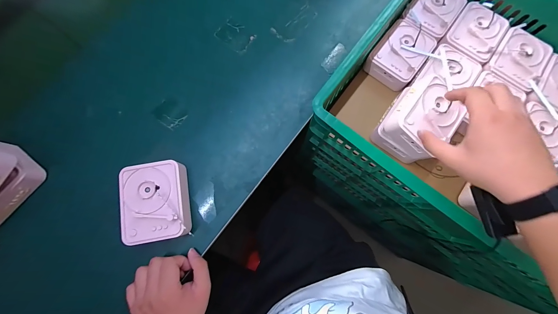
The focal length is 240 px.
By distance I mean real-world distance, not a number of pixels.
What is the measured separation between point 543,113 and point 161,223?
718 mm

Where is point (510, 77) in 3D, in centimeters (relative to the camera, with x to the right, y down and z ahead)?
(45.6, -15.7, 48.1)

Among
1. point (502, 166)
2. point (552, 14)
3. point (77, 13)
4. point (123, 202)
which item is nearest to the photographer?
point (502, 166)

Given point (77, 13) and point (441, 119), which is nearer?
point (441, 119)

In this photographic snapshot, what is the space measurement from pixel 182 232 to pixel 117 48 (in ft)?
1.621

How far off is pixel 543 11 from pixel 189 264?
80.1cm

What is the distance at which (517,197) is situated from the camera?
0.274 metres

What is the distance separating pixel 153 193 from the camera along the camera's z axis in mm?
393

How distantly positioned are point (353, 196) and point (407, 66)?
1.335 feet

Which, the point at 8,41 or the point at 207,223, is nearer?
the point at 207,223

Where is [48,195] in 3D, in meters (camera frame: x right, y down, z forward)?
(-0.506, 0.084, 0.537)

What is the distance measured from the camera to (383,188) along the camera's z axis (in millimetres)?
529

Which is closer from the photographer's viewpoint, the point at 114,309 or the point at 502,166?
the point at 502,166

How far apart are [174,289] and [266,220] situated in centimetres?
29.7

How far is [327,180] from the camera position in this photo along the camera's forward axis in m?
0.779

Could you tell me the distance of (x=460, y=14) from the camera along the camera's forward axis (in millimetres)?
511

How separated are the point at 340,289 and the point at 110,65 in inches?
28.11

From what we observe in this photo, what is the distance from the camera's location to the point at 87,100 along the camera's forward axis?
0.555 metres

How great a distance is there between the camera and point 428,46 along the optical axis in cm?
50.0

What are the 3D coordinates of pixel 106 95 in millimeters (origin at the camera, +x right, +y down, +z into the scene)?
(-422, -152, 599)

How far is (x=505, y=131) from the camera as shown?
0.948 ft

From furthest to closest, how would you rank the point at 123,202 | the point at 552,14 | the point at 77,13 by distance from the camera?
the point at 77,13
the point at 552,14
the point at 123,202

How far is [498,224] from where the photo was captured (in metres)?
0.312
